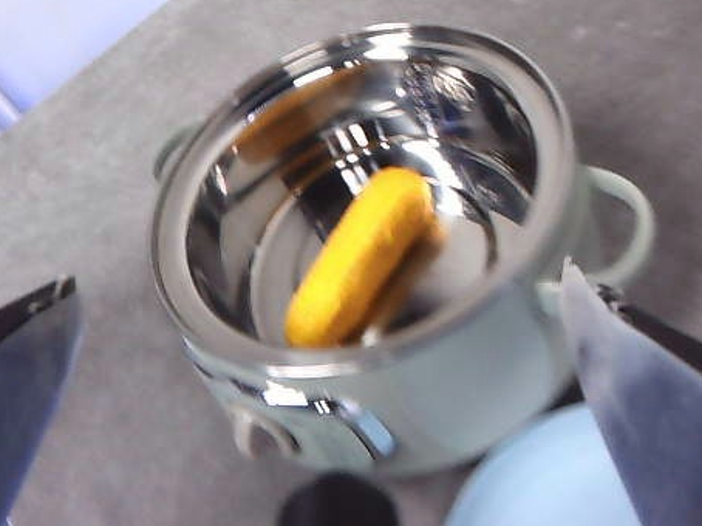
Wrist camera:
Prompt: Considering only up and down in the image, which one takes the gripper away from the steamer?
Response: up

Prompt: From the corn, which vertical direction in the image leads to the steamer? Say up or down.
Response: down

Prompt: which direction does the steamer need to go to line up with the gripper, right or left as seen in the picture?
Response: left

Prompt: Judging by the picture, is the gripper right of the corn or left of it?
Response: left

